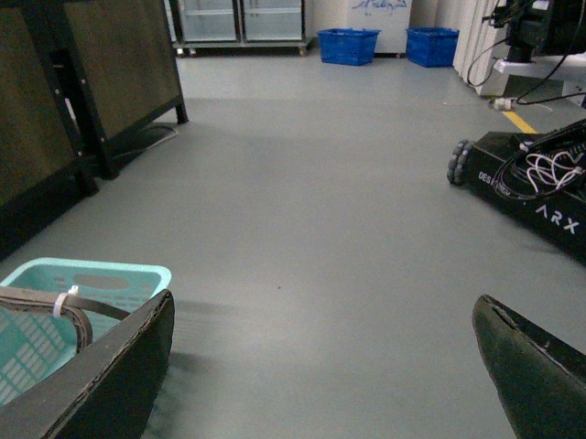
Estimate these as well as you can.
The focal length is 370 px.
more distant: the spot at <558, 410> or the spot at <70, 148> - The spot at <70, 148>
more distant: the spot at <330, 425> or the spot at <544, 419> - The spot at <330, 425>
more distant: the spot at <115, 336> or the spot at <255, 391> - The spot at <255, 391>
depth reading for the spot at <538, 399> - 3.0 in
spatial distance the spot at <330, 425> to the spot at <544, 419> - 23.0 in
